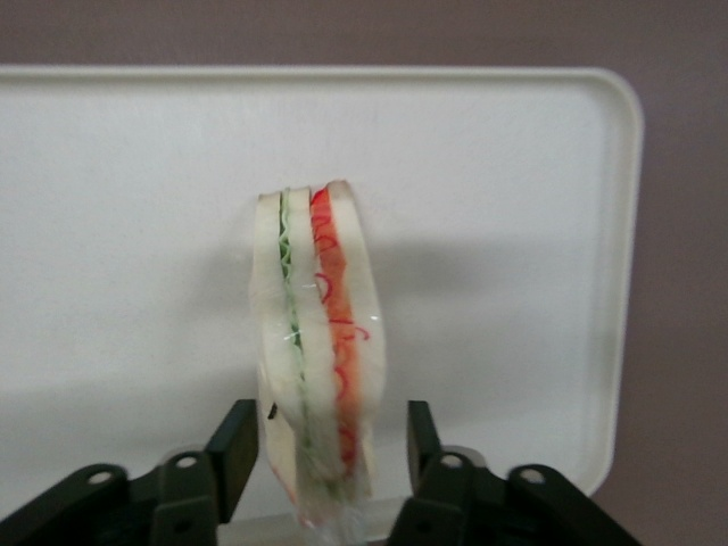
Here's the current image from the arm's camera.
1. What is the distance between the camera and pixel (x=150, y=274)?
About 0.222 meters.
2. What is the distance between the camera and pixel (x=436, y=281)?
About 0.248 meters.
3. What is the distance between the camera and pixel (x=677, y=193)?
About 0.263 meters.
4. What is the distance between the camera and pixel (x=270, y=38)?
About 0.210 meters.
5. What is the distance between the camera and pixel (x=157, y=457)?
About 0.242 meters.
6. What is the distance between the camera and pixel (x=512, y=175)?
About 0.243 meters.
